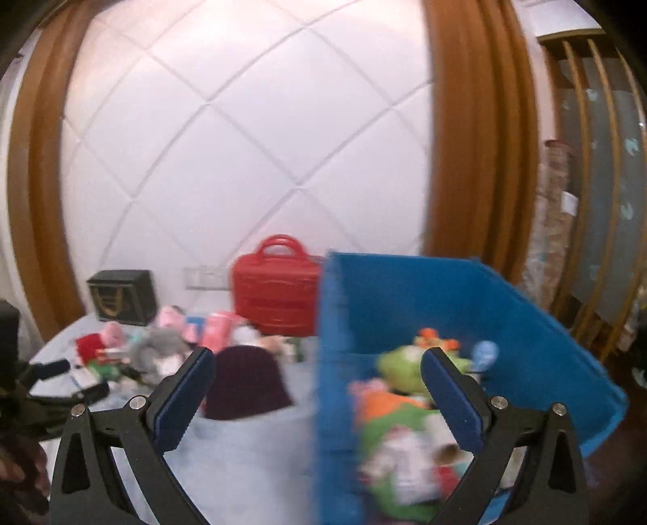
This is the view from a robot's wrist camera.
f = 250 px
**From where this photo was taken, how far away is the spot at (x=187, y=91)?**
55.4 centimeters.

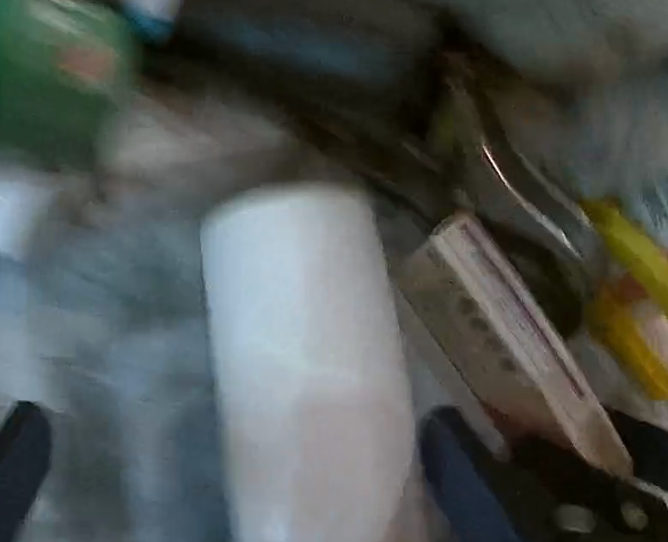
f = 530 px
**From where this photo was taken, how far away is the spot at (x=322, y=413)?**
10.6 centimeters.

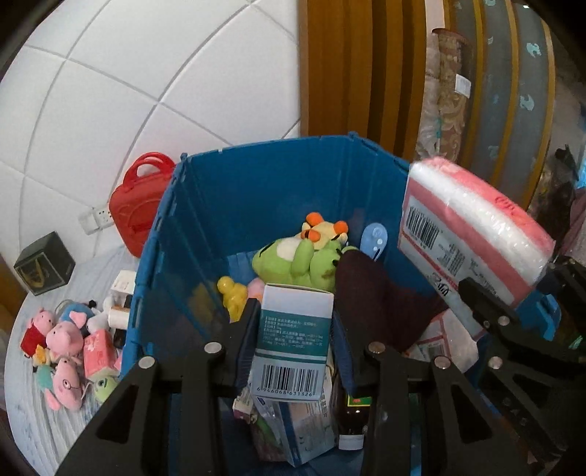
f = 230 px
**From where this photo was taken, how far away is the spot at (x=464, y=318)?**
10.5 centimeters.

